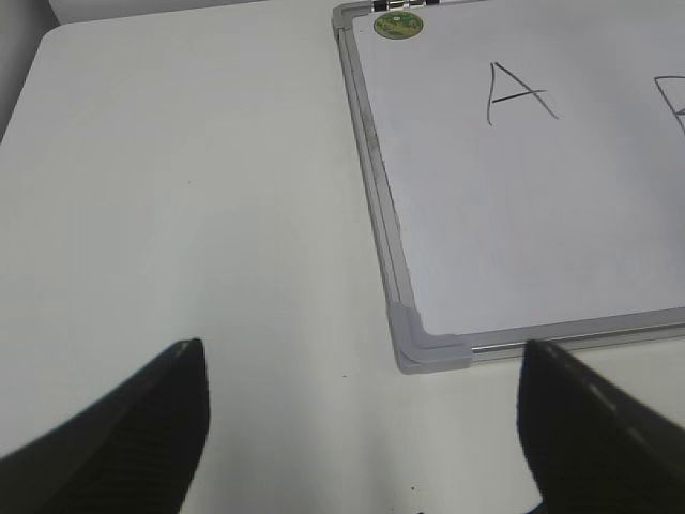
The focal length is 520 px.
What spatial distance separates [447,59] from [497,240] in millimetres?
239

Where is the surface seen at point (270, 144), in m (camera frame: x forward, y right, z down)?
(0.498, -0.068, -0.090)

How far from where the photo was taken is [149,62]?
23.22 inches

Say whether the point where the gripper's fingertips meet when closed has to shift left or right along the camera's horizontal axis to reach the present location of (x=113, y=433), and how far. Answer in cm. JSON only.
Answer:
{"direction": "left", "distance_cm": 3.7}

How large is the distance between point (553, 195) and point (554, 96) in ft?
0.419

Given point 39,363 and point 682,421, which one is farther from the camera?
point 39,363

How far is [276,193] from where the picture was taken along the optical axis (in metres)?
0.461

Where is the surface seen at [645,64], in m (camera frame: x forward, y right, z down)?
(0.529, 0.302, -0.174)

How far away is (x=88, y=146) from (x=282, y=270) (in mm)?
248

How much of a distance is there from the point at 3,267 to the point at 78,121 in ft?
0.580

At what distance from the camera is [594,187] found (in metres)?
0.436

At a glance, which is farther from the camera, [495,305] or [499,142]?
[499,142]

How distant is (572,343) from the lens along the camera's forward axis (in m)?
0.356

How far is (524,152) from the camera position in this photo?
465 mm

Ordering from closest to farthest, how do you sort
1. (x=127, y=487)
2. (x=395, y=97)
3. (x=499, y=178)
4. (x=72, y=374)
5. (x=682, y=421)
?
(x=127, y=487) < (x=682, y=421) < (x=72, y=374) < (x=499, y=178) < (x=395, y=97)

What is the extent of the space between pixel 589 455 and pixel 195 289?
353mm

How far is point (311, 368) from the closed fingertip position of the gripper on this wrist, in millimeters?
248

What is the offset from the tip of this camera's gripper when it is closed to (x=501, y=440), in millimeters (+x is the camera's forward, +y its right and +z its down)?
(206, 95, 88)

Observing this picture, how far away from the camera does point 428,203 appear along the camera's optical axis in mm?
436

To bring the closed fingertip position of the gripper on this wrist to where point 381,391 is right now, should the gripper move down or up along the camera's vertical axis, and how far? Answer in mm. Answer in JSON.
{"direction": "down", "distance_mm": 65}

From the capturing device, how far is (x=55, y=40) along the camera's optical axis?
0.629m

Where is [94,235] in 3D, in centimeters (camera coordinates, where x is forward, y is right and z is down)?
(44.3, -20.7, -0.4)

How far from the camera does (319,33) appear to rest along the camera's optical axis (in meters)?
0.605

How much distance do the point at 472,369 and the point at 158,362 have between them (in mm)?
285

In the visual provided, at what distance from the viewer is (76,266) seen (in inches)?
16.71

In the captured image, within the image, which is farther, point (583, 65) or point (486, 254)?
point (583, 65)

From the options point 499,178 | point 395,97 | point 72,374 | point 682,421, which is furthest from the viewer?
point 395,97
